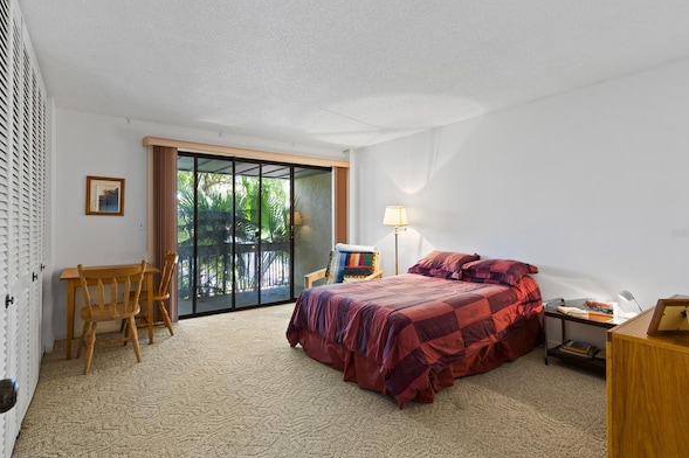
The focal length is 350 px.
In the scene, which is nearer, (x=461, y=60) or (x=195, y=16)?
(x=195, y=16)

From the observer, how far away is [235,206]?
4.83m

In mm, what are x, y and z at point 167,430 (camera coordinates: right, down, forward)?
(-1056, 1206, 2063)

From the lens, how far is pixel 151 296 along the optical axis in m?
3.60

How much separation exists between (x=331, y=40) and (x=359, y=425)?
2499mm

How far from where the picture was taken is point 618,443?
1441 mm

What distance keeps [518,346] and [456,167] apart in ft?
6.95

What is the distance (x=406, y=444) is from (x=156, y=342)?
2.77 metres

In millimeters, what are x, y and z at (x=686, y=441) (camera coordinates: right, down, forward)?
(1272, 792, 1317)

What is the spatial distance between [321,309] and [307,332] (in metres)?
0.36

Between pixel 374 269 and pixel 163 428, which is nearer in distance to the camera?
pixel 163 428

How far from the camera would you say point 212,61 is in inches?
104

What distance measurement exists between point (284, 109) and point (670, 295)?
148 inches

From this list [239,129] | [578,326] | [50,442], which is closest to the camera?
[50,442]

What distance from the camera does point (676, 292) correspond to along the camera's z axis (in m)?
2.73

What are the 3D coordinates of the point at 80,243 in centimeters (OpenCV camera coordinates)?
(-292, 16, 382)

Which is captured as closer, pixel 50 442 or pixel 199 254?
pixel 50 442

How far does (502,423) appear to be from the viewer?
214 centimetres

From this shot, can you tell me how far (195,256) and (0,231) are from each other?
3.14m

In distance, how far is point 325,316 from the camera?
3.00 meters

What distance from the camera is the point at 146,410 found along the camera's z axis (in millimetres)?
2276

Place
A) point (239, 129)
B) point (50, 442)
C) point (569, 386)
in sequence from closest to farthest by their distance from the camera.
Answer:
point (50, 442)
point (569, 386)
point (239, 129)

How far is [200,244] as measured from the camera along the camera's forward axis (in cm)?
460
